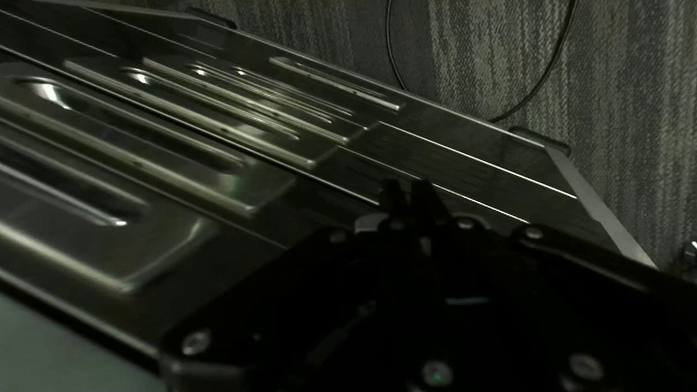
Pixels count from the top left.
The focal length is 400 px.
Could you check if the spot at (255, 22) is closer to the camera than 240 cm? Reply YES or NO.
YES
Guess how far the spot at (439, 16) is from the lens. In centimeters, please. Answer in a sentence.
Along the camera's viewing axis, the spot at (439, 16) is 90.2 cm out.
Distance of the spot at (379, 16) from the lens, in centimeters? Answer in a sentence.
The spot at (379, 16) appears at a camera distance of 92.6 cm.
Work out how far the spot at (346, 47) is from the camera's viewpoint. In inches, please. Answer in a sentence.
The spot at (346, 47) sits 38.1 in from the camera.
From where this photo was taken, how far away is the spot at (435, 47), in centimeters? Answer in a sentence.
From the lens, the spot at (435, 47) is about 92.9 cm away.
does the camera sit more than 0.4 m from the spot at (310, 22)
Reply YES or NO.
YES
